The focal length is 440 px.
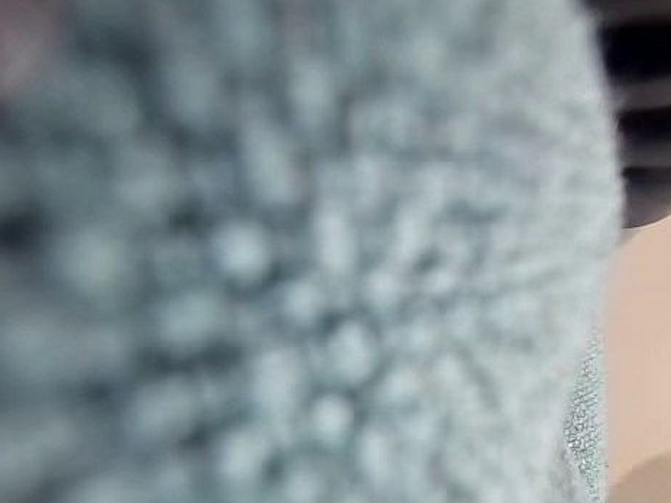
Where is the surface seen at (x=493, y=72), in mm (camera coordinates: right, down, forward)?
(27, -30, 72)

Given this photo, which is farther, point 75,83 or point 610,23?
point 610,23

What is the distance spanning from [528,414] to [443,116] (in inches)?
1.68

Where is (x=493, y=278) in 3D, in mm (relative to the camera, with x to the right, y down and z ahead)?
(20, 3, 55)

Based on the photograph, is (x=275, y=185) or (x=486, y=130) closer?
(x=275, y=185)

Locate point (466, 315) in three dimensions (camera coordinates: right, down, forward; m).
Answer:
(0.016, 0.008, 0.052)

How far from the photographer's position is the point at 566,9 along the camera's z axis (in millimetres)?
58

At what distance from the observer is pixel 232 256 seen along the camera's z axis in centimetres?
3.7

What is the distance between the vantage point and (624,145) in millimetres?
81

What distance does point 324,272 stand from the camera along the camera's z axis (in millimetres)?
41

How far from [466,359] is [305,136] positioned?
3.2 centimetres

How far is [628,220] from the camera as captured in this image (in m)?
0.098

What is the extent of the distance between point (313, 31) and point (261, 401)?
3.3 centimetres

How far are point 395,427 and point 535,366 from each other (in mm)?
29

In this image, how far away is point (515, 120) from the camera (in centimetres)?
7.3

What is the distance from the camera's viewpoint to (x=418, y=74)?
4.6 centimetres

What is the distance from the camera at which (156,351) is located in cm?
3.4

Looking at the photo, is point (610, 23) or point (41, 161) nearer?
point (41, 161)

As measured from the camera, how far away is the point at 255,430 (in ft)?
0.118

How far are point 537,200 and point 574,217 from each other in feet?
0.038
